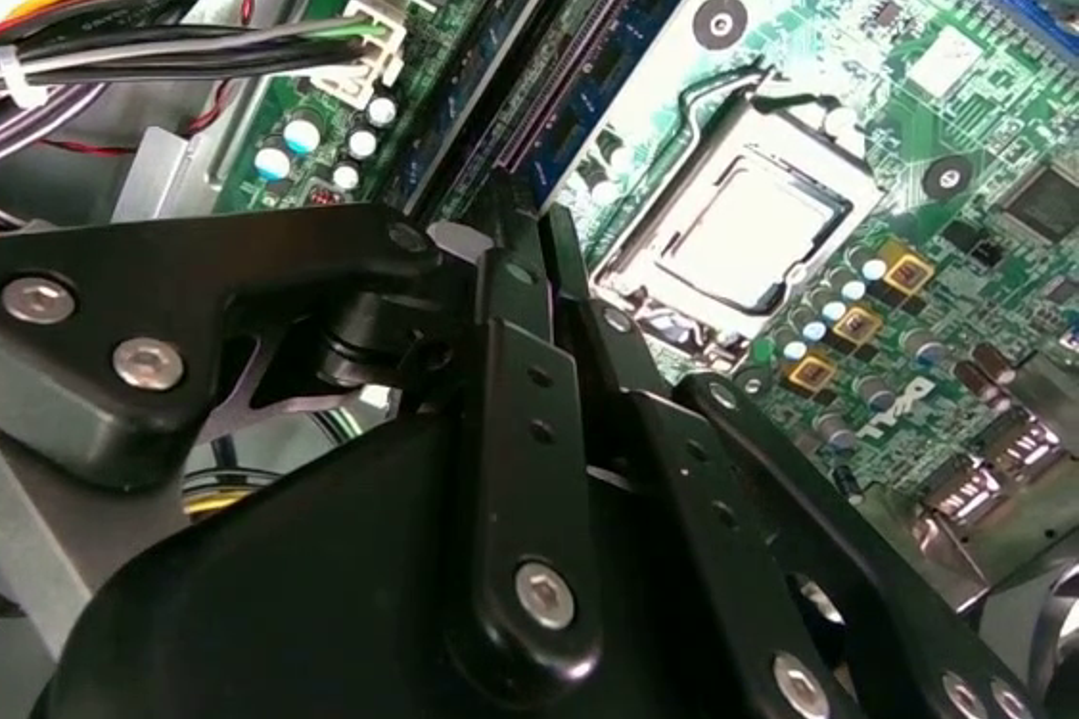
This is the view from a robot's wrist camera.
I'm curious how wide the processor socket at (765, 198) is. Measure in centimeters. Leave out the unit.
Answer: 5.8
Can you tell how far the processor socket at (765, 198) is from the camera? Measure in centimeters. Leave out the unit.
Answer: 18.3
